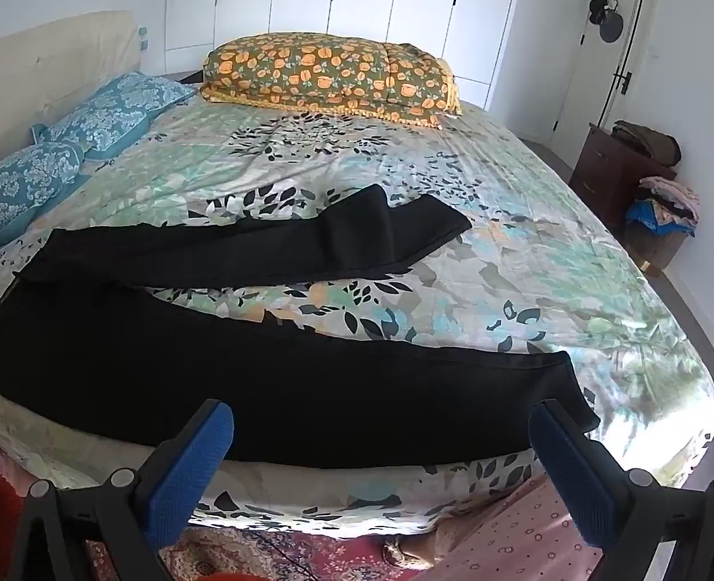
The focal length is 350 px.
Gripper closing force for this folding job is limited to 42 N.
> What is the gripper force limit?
The gripper force limit is 42 N.
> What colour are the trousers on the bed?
The trousers are black.
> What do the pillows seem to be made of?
They seem to be made of soft fabric.
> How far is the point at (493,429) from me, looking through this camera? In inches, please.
~13.3 inches
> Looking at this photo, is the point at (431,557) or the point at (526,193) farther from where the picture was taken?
the point at (526,193)
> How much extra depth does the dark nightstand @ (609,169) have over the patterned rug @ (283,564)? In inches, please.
~38.9 inches
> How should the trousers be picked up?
Pinch an edge and lift gently.
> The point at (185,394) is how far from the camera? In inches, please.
~13.3 inches
